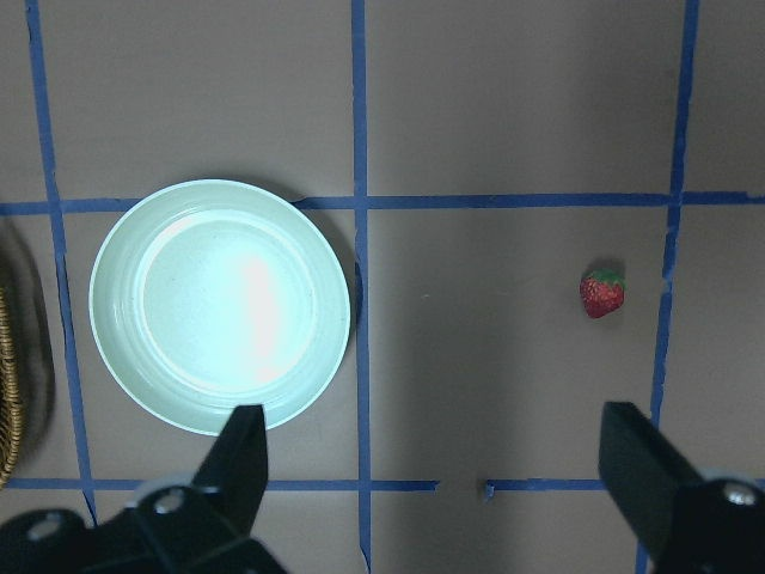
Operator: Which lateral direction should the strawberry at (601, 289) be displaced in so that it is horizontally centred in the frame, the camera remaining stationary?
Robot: Left
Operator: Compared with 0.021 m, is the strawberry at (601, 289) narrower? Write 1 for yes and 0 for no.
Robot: 0
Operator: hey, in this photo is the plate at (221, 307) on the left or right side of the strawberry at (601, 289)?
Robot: Left
